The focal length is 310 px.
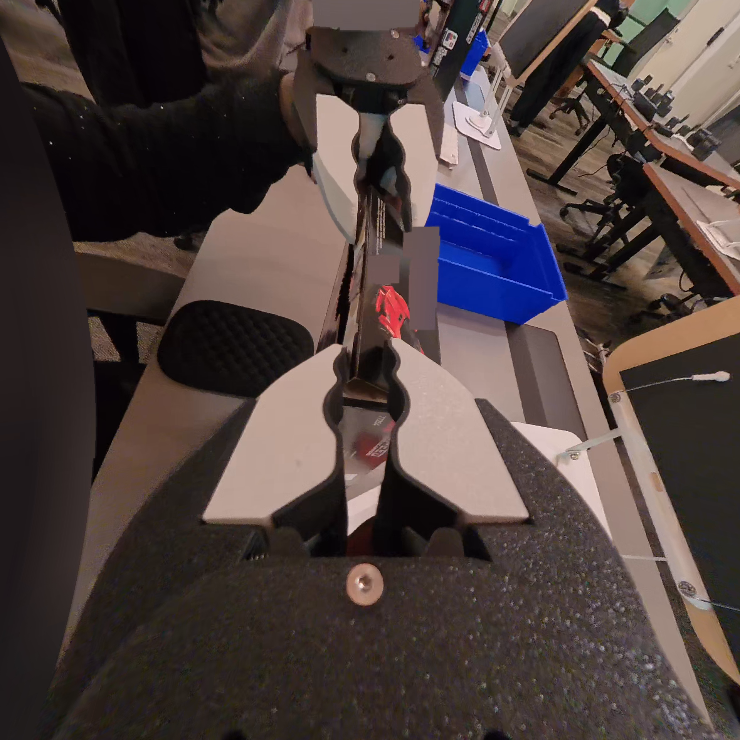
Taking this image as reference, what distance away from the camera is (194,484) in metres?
0.070

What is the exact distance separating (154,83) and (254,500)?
44.73 inches

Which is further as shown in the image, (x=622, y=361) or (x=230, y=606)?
(x=622, y=361)

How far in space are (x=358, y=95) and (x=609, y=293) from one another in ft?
8.924

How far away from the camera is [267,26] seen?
73.7cm

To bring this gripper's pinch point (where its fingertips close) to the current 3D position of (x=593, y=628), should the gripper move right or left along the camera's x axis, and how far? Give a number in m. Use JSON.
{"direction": "right", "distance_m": 0.035}

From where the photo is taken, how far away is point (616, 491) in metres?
0.514

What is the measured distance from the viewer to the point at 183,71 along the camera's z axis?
0.770 metres

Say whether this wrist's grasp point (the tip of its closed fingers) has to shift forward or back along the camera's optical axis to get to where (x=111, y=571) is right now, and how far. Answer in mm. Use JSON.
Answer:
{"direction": "back", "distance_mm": 89}

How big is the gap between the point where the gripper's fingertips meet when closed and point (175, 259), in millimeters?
1448

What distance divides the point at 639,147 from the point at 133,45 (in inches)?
96.70

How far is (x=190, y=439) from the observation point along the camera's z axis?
0.353 meters

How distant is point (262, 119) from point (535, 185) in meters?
3.249

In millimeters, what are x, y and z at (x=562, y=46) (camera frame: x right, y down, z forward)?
(1524, -2561, 2457)

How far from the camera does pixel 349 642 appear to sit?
44 mm

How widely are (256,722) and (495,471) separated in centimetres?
5.8

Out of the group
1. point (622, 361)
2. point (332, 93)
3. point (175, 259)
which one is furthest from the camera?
point (175, 259)

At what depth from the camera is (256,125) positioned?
0.282 m

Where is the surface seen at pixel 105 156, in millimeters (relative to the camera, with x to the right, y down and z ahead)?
(-255, -206, 300)

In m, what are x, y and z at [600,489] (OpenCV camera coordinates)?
(0.375, 0.194, 0.506)

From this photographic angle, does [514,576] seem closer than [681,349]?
Yes

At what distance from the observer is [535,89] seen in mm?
2711

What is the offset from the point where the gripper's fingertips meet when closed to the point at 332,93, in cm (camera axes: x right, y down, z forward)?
(-2.3, -16.4, 5.0)

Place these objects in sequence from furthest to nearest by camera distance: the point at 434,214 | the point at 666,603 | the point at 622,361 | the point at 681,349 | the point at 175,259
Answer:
the point at 175,259
the point at 434,214
the point at 666,603
the point at 622,361
the point at 681,349

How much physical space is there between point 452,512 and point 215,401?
0.378m

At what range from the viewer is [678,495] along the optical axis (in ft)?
1.020

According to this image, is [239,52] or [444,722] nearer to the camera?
[444,722]
